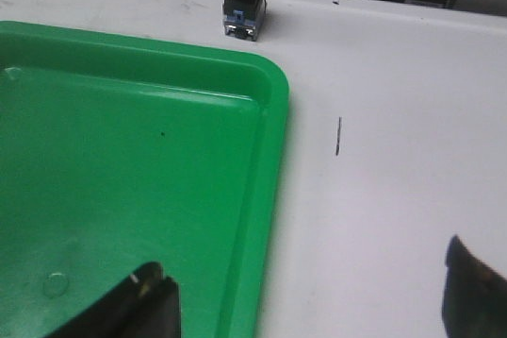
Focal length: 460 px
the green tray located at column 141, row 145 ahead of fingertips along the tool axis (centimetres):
24
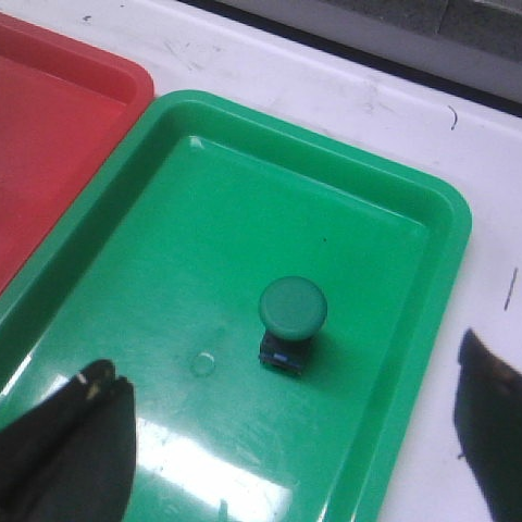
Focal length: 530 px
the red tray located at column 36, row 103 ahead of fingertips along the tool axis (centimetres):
36
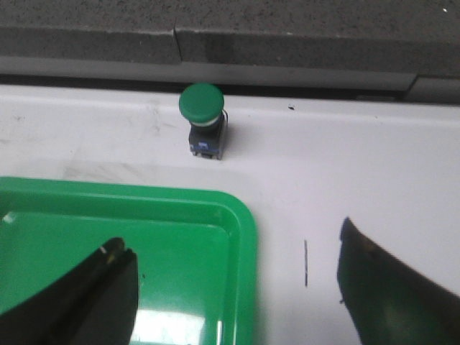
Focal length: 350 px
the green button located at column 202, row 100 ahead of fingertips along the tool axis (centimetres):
20
